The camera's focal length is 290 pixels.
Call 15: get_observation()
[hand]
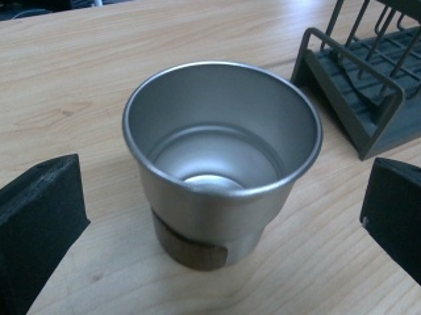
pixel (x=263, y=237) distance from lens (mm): 171
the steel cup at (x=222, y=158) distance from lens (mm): 182
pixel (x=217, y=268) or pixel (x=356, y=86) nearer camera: pixel (x=217, y=268)
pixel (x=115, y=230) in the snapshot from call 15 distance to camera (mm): 168
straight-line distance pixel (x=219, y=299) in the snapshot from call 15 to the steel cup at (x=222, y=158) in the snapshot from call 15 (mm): 81
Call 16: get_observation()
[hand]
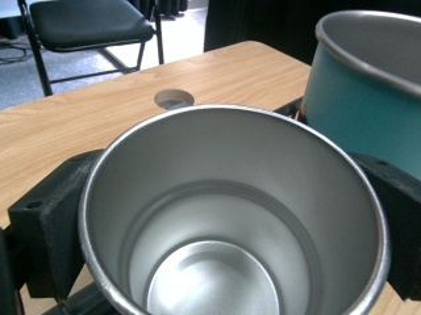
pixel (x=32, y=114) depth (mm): 300
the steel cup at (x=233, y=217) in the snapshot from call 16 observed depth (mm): 111
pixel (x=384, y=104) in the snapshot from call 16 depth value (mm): 98
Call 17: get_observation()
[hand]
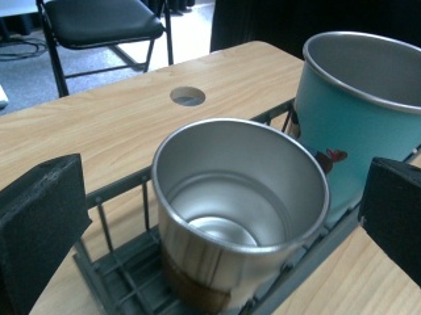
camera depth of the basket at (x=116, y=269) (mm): 178
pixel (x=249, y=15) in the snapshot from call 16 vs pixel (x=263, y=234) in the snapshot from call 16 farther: pixel (x=249, y=15) in the snapshot from call 16
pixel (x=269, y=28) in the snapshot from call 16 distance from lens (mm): 1360
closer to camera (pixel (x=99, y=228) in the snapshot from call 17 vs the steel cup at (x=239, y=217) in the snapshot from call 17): steel cup at (x=239, y=217) in the snapshot from call 17
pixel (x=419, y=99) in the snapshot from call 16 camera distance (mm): 90
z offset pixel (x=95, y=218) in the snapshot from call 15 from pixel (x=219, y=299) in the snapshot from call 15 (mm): 24
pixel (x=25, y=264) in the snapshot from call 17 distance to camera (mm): 62
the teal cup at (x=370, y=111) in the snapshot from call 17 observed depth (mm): 136
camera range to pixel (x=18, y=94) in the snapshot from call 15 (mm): 244
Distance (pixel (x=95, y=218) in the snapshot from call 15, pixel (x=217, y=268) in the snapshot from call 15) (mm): 80
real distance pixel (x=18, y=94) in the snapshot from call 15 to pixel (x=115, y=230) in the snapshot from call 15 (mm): 168
